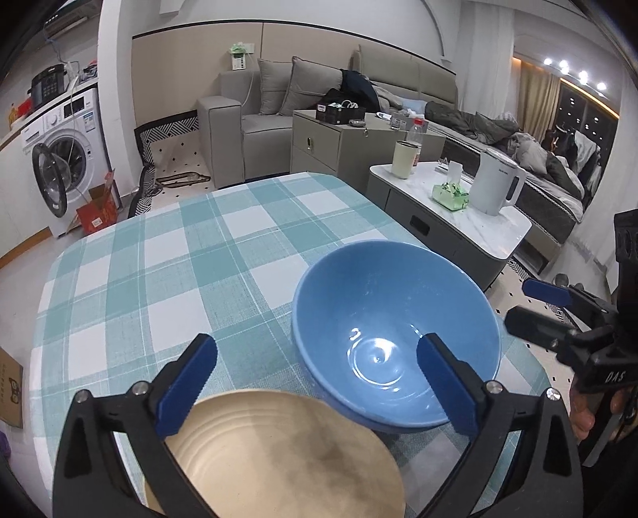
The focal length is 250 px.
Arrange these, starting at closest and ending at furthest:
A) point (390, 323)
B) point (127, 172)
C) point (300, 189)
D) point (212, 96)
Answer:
point (390, 323), point (300, 189), point (127, 172), point (212, 96)

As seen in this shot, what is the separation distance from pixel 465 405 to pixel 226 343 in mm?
236

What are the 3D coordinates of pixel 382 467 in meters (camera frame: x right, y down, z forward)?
(0.051, 0.160, 0.139)

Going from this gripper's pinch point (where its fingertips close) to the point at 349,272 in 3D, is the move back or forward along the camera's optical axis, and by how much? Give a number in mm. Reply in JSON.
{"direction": "forward", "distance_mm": 95}

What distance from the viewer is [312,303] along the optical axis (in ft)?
0.626

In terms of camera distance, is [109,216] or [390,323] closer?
[390,323]

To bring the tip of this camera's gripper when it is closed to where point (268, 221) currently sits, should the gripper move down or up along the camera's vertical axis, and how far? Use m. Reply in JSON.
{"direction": "up", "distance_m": 0.109}

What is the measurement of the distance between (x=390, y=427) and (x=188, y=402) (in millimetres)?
105

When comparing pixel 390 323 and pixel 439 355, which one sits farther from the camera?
pixel 390 323

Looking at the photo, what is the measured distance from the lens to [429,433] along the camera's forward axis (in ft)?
0.599

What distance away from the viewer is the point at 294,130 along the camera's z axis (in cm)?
109.2

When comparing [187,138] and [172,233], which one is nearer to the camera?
[172,233]

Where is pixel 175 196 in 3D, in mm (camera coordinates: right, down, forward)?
(-878, -427, 1294)

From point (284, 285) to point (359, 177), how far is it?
796 millimetres

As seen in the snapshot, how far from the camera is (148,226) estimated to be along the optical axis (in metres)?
0.373

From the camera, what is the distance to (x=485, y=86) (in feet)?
6.602

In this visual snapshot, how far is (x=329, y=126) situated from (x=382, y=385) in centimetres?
91.7

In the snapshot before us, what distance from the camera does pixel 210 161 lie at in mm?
1220

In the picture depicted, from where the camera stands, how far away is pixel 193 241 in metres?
0.355

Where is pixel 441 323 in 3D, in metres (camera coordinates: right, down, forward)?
(0.122, 0.057, 0.214)

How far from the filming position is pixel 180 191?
1.339 meters

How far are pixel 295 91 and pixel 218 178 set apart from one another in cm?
80.5

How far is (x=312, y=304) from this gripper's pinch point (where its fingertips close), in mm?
62

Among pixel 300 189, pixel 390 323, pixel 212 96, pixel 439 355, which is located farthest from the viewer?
pixel 212 96

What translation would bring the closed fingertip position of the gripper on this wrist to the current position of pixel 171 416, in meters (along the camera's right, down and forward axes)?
(-0.050, 0.017, -0.069)

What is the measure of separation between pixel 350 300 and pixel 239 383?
13.7 cm

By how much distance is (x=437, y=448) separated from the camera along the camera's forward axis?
0.169m
